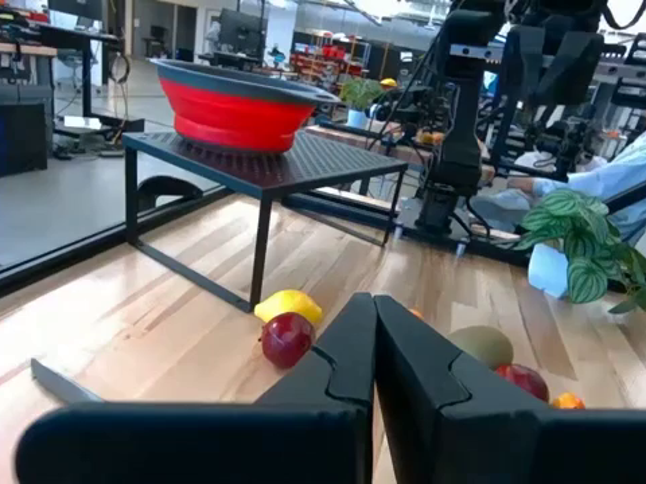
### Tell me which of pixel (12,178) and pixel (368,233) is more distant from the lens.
Pixel (12,178).

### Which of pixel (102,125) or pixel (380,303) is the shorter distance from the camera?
Pixel (380,303).

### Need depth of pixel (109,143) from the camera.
4.13 m.

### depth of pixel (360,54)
4.04 m.

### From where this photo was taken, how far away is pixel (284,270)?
0.57 m.

